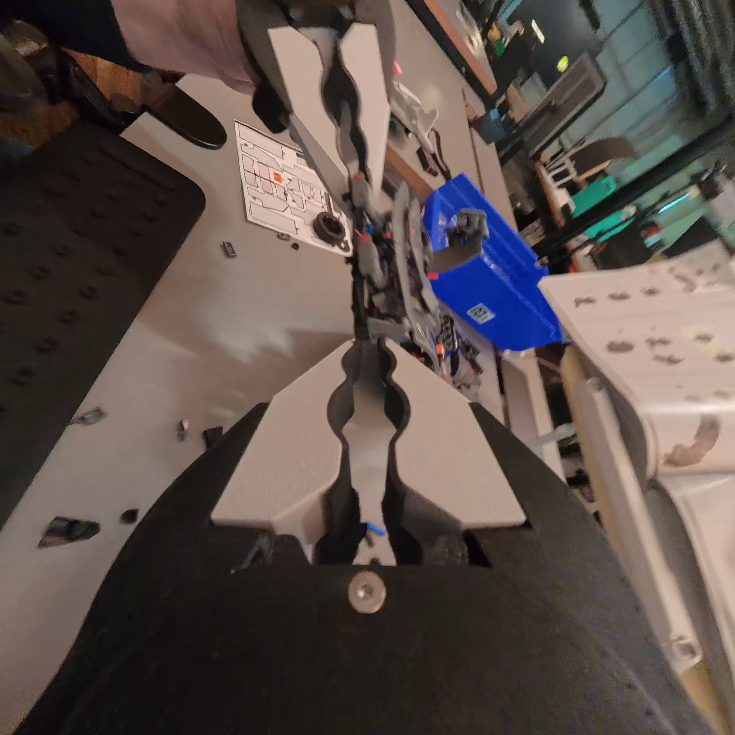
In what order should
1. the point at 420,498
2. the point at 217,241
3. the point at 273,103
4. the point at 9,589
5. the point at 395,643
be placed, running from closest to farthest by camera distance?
the point at 395,643
the point at 420,498
the point at 9,589
the point at 273,103
the point at 217,241

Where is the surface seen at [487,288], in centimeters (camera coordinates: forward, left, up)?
(50.4, -19.0, 12.5)

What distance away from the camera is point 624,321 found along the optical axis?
0.342 metres

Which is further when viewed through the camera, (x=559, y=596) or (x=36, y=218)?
(x=36, y=218)

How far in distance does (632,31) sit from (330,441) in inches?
312.93

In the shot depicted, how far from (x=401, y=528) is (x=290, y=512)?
10.41 inches

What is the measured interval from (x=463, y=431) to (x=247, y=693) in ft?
0.212

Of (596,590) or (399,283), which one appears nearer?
(596,590)

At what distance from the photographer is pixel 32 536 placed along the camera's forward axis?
168mm

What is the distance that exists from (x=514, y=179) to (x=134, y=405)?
536.7 cm

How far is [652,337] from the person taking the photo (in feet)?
1.062

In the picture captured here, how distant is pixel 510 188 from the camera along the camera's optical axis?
4118 mm

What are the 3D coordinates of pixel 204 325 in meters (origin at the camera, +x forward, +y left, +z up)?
(0.271, 0.138, 0.035)

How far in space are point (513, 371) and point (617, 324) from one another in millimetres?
288

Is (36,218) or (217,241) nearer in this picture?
(36,218)

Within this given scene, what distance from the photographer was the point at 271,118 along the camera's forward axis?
0.705 ft

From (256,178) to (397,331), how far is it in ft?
1.055

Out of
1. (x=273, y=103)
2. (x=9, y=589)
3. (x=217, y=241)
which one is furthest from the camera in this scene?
(x=217, y=241)

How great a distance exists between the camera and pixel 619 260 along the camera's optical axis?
258.6 centimetres

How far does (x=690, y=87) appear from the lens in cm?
491.5

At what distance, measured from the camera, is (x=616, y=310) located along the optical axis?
0.353m

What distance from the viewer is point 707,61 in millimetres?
4500

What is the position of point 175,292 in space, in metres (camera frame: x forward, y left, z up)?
(0.267, 0.159, 0.062)
